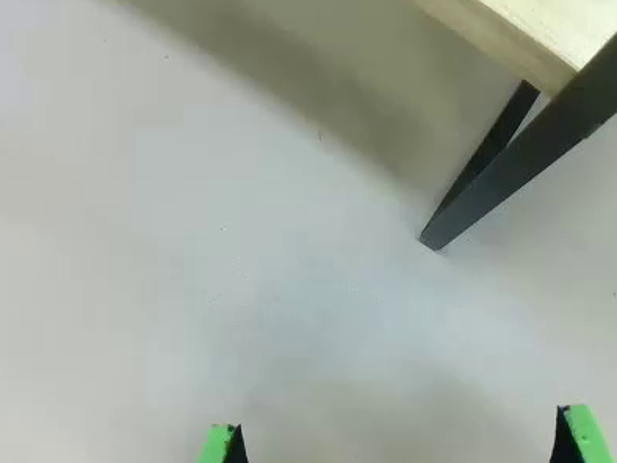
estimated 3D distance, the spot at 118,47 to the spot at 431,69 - 16 centimetres
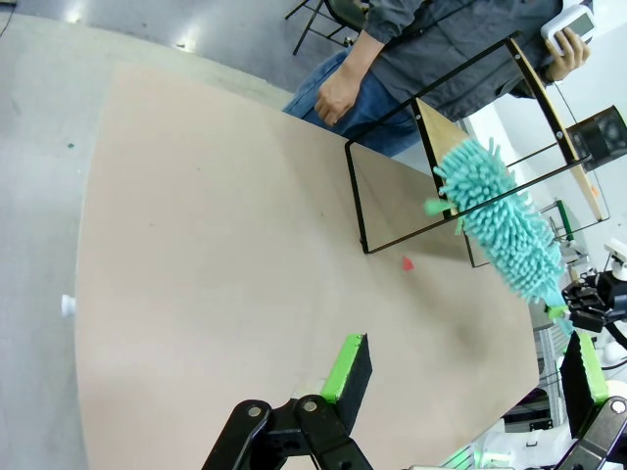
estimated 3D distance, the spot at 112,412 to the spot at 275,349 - 22 centimetres
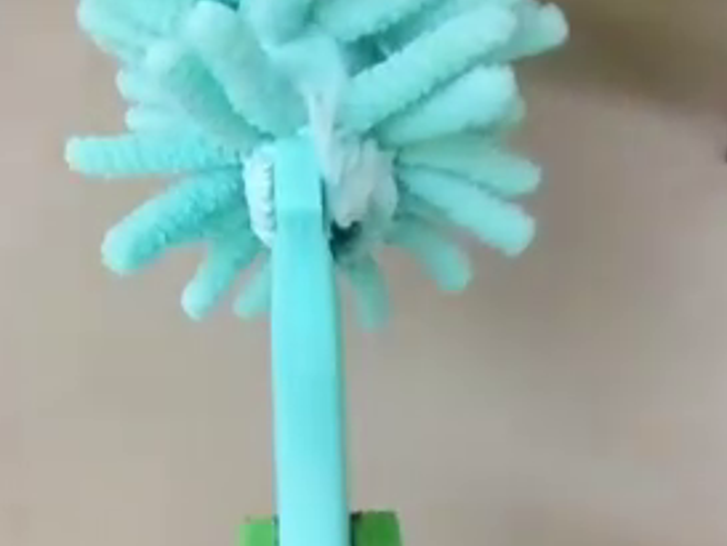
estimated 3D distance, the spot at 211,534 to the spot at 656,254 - 21 centimetres
